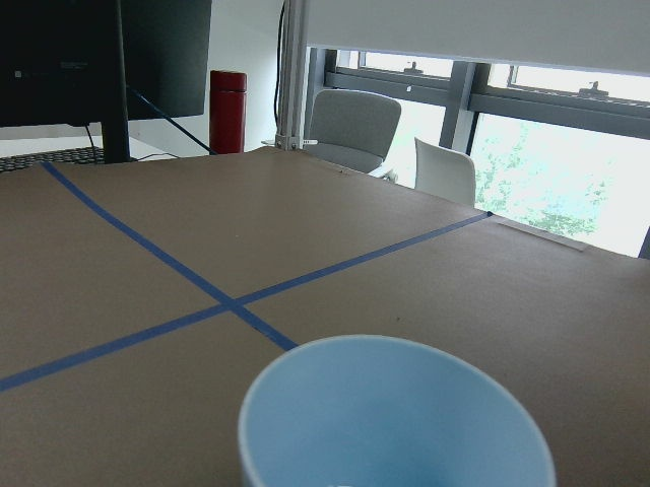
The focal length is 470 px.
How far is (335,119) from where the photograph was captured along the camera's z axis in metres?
2.07

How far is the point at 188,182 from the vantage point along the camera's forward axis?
2.012 ft

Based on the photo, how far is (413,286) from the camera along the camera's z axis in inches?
15.50

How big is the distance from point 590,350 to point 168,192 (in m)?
0.46

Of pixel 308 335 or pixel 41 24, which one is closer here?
pixel 308 335

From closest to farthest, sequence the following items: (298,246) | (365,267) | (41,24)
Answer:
(365,267), (298,246), (41,24)

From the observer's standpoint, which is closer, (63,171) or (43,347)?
(43,347)

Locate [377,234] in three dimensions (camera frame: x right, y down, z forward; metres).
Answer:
(0.056, -0.007, 0.500)

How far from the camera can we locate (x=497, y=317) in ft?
1.18

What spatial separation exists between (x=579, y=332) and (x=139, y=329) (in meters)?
0.31

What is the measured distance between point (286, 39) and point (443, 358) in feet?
2.29

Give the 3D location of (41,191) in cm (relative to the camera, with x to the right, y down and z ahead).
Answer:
(-31.4, -5.6, 51.6)

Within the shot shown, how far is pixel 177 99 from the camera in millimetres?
864

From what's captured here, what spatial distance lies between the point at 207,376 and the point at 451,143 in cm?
198.0

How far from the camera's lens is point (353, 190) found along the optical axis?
2.164 feet

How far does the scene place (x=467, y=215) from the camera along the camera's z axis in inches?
23.60

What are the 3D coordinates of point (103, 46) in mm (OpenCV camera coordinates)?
(-310, -274, 653)

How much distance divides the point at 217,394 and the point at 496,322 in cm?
21.3

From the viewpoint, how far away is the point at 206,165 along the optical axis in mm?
704

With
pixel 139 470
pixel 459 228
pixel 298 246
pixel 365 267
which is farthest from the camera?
pixel 459 228

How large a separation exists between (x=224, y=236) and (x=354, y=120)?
1687mm

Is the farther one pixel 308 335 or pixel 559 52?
pixel 559 52

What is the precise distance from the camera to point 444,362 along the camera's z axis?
7.95 inches
